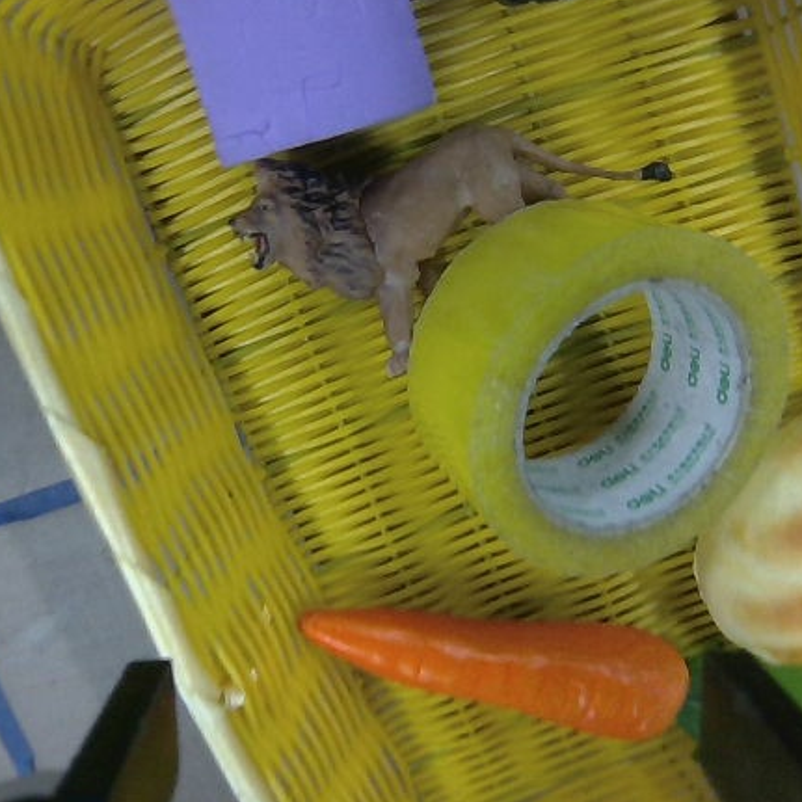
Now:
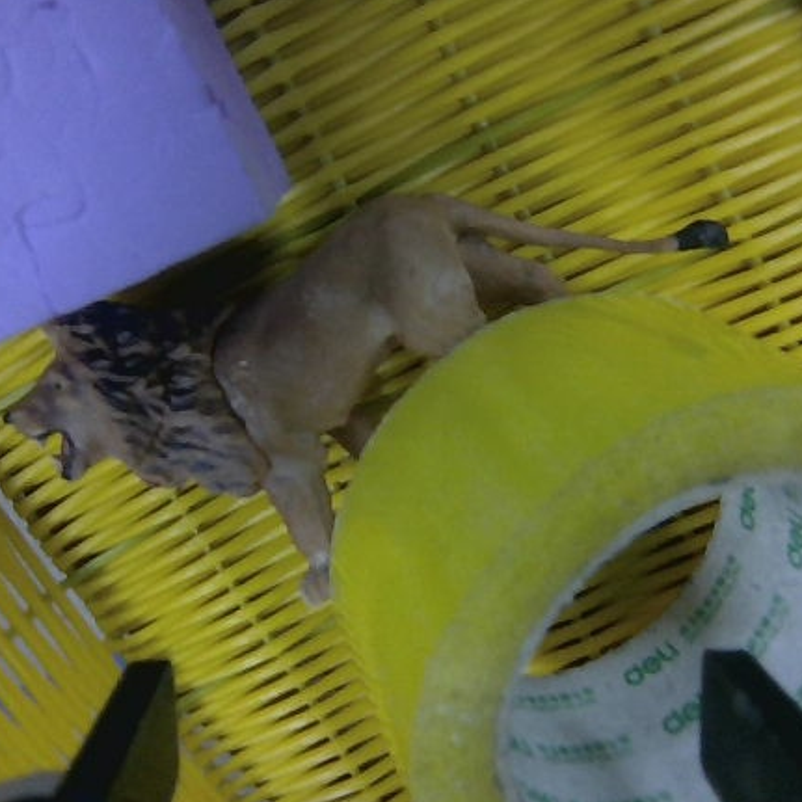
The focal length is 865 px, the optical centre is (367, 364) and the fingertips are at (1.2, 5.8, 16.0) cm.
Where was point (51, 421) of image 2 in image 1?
[258, 227]
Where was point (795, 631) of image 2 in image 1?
[687, 425]
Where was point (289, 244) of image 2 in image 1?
[402, 152]
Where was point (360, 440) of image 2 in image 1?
[429, 281]
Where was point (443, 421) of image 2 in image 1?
[501, 245]
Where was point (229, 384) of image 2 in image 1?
[369, 220]
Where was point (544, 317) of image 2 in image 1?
[562, 204]
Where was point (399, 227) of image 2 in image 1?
[483, 139]
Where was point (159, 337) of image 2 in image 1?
[331, 186]
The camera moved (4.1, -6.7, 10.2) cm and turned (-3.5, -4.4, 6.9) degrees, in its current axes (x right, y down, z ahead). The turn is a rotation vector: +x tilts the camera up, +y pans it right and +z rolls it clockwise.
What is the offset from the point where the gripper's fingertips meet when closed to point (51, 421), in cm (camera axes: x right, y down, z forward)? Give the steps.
Same point in image 1: (258, 227)
Lens distortion: small
Without the rotation = (258, 227) rotated by (3.5, 4.4, -6.9) degrees = (305, 184)
Shift in x = 305 − 51 = 254 px
Pixels from centre = 305 − 367 = -62 px
Depth = (focal length × move right − pixels from centre × move ahead) ÷ shift = (865 × 4.1 − (-62) × 10.2) ÷ 254 = (3546.5 − (-632.4)) ÷ 254 = 4178.9 ÷ 254 = 16.5 cm
Right of the camera = (x − centre x) × depth ÷ focal length = (51 − 367) × 16.5 ÷ 865 = -6.0 cm
Down from the camera = (y − centre y) × depth ÷ focal length = (421 − 364) × 16.5 ÷ 865 = 1.1 cm
Offset = (right, down, depth) − fingertips = (-6.0, 1.1, 16.5) − (1.2, 5.8, 16.0) = (-7.2, -4.7, 0.5) cm
Between the fingers? no
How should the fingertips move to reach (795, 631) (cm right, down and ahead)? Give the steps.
Same point in image 1: (687, 425)
Lens distortion: small
Without the rotation = (687, 425) rotated by (3.5, 4.4, -6.9) degrees = (766, 329)
Shift in y = 329 − 631 = -302 px
Pixels from centre = 329 − 364 = -35 px
Depth = (focal length × move down − pixels from centre × move ahead) ÷ shift = (865 × (-6.7) − (-35) × 10.2) ÷ (-302) = (-5795.5 − (-357)) ÷ (-302) = -5438.5 ÷ (-302) = 18.0 cm
Right of the camera = (x − centre x) × depth ÷ focal length = (795 − 367) × 18.0 ÷ 865 = 8.9 cm
Down from the camera = (y − centre y) × depth ÷ focal length = (631 − 364) × 18.0 ÷ 865 = 5.6 cm
Offset = (right, down, depth) − fingertips = (8.9, 5.6, 18.0) − (1.2, 5.8, 16.0) = (7.7, -0.2, 2.0) cm
Between the fingers? no
